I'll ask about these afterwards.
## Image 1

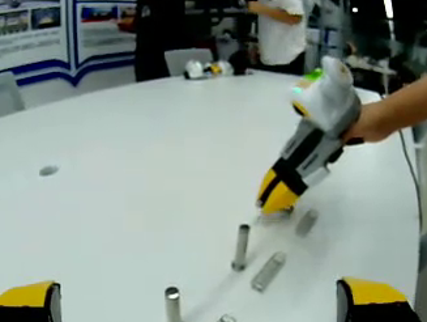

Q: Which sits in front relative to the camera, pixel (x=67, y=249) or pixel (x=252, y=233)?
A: pixel (x=67, y=249)
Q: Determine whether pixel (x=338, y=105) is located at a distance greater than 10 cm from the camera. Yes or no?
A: yes
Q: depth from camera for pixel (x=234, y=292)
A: ~26.2 cm
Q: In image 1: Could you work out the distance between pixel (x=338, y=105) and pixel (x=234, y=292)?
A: ~22.8 cm
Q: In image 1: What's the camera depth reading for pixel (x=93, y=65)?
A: ~218.2 cm
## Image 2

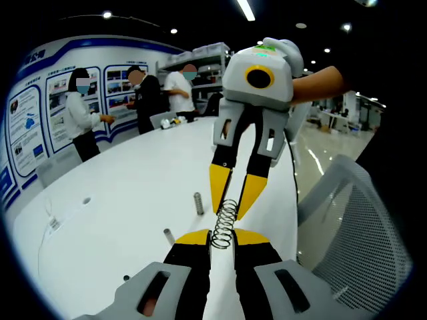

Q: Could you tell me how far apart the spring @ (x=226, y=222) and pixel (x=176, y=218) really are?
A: ~20.3 cm
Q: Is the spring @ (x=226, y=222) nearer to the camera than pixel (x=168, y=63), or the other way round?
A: the spring @ (x=226, y=222)
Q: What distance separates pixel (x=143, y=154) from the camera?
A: ~65.9 cm
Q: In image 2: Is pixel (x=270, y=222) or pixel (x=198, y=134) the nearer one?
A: pixel (x=270, y=222)
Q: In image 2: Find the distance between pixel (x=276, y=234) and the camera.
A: ~23.6 cm
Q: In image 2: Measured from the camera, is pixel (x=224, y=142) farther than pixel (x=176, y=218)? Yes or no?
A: no
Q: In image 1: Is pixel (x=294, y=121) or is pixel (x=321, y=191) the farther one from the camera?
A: pixel (x=294, y=121)
